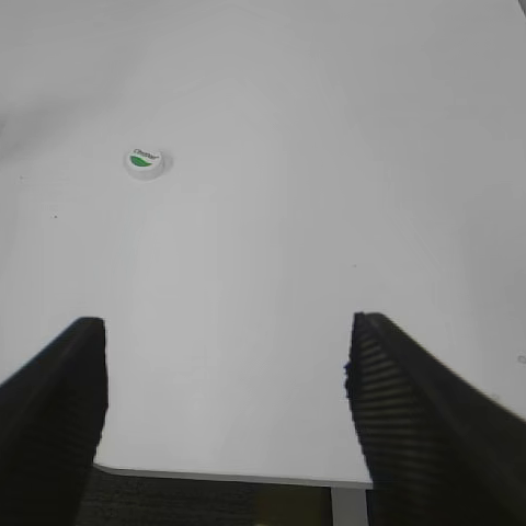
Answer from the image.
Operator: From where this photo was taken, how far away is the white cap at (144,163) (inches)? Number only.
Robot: 19.0
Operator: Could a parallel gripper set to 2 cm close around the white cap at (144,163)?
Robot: No
